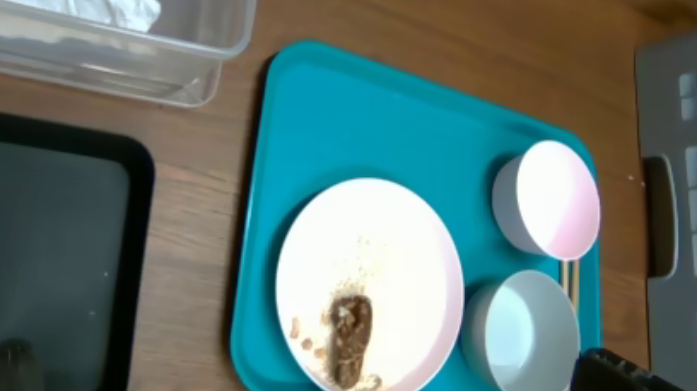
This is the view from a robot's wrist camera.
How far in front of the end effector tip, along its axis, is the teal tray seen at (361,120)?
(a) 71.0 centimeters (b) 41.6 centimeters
b
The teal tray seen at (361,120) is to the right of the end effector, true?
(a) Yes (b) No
a
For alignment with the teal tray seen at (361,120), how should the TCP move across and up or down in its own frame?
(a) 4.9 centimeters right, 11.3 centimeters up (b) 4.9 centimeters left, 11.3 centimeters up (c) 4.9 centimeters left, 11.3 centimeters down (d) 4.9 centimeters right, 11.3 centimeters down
d
